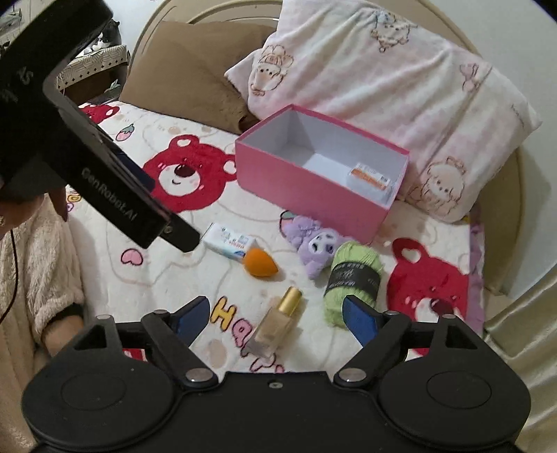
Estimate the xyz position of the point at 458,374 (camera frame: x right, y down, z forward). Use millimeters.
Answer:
(45, 32, 45)

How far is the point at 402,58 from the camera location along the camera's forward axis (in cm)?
38.3

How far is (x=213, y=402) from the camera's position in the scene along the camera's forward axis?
0.048 m

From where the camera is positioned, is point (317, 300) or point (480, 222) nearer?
point (317, 300)

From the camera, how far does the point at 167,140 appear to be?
59.4 centimetres

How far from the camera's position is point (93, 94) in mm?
1062

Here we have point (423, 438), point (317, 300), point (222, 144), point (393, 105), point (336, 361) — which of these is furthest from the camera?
point (222, 144)

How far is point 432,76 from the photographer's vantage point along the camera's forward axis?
1.207ft

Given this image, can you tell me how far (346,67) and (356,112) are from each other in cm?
10.4

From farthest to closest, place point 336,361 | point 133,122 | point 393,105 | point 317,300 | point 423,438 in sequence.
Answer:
1. point 133,122
2. point 393,105
3. point 317,300
4. point 336,361
5. point 423,438

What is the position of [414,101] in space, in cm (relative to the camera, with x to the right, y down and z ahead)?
(28.1, -28.4, 41.4)

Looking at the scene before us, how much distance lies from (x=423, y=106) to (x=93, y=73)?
63.04 inches

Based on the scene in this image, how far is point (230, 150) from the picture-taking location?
57.7cm

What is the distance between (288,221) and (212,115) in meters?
0.376

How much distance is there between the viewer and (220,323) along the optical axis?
335 mm

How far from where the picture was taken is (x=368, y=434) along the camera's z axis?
0.036 m

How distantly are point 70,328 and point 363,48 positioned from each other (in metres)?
0.708

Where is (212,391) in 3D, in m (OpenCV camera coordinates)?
(-0.015, 0.035, 0.052)

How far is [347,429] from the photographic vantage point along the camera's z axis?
39 millimetres

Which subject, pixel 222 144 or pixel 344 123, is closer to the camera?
pixel 344 123

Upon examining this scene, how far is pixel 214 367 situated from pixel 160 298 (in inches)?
5.02

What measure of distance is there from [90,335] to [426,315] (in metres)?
0.425

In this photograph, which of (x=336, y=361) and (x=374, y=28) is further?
(x=374, y=28)
